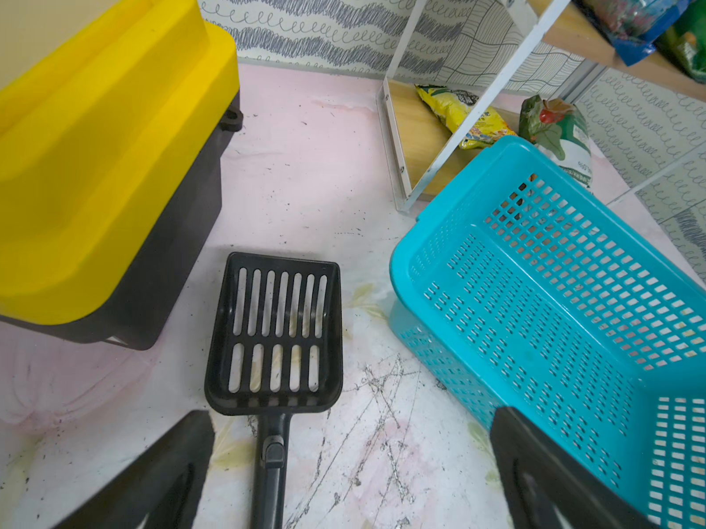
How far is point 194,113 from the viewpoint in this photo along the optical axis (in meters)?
0.15

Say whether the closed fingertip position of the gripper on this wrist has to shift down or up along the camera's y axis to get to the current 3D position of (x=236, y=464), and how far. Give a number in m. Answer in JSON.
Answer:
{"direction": "down", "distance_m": 0.085}

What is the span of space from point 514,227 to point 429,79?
0.34 m

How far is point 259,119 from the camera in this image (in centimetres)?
36.7

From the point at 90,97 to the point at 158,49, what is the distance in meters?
0.04

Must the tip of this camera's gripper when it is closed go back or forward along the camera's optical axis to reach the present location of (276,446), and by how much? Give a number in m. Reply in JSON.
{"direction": "forward", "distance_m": 0.097}

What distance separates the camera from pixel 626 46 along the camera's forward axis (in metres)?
0.22

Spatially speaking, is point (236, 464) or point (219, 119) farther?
point (236, 464)

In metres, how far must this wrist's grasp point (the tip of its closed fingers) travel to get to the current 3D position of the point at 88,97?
0.14

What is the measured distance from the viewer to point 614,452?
0.987ft

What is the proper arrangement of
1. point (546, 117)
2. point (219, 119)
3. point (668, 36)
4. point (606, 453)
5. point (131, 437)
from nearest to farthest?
point (219, 119) < point (131, 437) < point (668, 36) < point (606, 453) < point (546, 117)

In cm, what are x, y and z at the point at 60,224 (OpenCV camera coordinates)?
(-10.1, -1.3, 10.2)

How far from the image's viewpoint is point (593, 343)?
0.36m

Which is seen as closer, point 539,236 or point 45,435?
point 45,435

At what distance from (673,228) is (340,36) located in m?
0.73

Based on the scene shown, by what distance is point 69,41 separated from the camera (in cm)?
11.0

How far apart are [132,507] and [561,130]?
516 mm

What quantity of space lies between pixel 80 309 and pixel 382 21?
51.3 cm

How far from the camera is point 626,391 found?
0.34m

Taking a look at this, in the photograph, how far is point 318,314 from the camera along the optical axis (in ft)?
0.91

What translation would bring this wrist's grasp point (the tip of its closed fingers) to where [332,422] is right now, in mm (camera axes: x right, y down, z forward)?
(-17, 71, 148)

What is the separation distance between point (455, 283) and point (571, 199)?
0.15m

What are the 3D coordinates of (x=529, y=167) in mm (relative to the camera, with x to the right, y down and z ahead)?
(193, -100, 322)

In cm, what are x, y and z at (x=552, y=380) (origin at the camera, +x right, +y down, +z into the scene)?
(21.2, 11.5, 31.8)

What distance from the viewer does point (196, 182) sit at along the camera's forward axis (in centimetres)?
17.3

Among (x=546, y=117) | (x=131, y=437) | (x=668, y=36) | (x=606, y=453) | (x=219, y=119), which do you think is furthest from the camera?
(x=546, y=117)

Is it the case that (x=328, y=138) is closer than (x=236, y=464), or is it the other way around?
(x=236, y=464)
